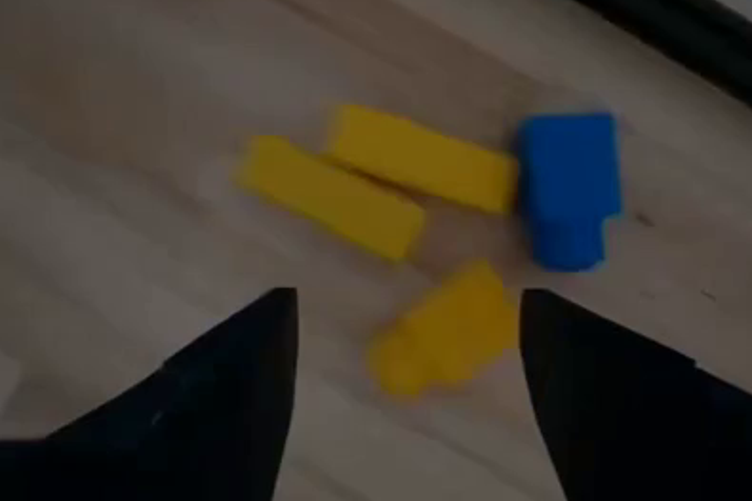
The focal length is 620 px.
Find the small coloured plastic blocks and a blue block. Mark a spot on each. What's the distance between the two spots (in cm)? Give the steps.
Small coloured plastic blocks: pixel (421, 160), depth ≈ 24.3 cm
Blue block: pixel (570, 185), depth ≈ 22.6 cm
Offset across the image ≈ 5.3 cm
Depth offset = 24.3 - 22.6 = 1.7 cm
Distance = √(offset across the image² + depth offset²) = √(5.3² + 1.7²) = 5.6 cm
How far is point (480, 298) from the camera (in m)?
0.228
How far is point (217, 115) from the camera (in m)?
0.261
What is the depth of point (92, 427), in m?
0.060
